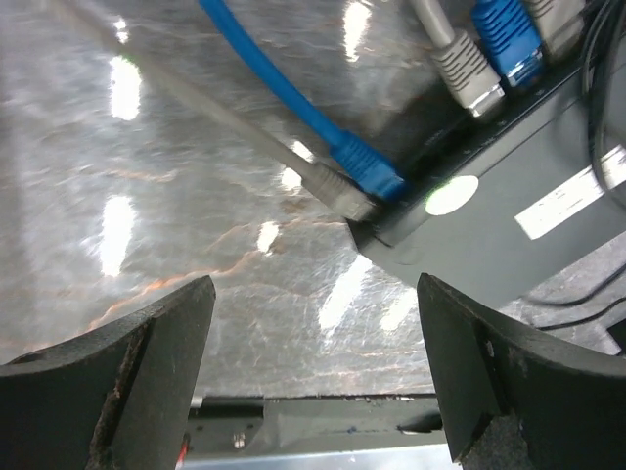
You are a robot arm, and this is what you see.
Operator: Figure out whether the point at [490, 133] or the point at [99, 214] is nearer the camera.
Robot: the point at [490, 133]
Operator: depth of the point at [322, 417]
Robot: 34.7 cm
Operator: How far from the camera would you say the point at [118, 229] is?
Robot: 16.7 cm
Operator: distance from the point at [267, 222] to the point at [99, 214]?
Robot: 7.1 cm
Operator: Estimate how far from the lens the point at [267, 222] is.
Robot: 18.0 cm
Operator: Quick one: depth of the point at [239, 69]?
Robot: 13.1 cm
